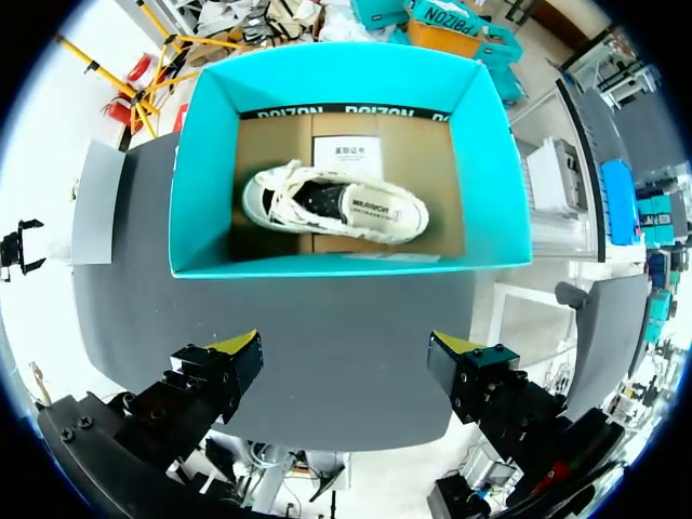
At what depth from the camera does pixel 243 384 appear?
0.087m

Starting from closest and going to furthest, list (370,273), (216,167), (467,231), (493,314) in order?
1. (370,273)
2. (216,167)
3. (467,231)
4. (493,314)

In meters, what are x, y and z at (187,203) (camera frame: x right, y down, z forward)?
(-0.190, -0.064, 0.219)

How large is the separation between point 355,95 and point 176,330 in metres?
0.536

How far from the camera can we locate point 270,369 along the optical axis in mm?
350

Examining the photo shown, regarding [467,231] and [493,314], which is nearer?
[467,231]

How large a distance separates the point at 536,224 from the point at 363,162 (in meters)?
0.581

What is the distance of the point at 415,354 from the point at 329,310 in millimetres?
166

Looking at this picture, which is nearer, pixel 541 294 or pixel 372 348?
pixel 372 348

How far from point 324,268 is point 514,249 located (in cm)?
22.4

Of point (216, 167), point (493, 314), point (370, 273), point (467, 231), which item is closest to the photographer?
point (370, 273)

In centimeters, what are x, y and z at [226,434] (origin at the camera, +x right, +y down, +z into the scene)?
(-27.7, 40.6, 35.1)

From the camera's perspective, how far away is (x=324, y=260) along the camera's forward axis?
0.893ft

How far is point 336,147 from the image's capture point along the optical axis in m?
0.345

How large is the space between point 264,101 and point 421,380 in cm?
55.1

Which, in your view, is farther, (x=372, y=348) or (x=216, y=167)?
(x=372, y=348)

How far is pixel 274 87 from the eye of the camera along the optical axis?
263 mm

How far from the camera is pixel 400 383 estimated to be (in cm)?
35.4

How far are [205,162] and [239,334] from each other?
0.281 meters

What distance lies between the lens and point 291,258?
300 mm

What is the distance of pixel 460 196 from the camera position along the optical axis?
0.342m

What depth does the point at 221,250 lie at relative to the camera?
0.303m

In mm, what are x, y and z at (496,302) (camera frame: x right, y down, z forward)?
(384, 116, 490)
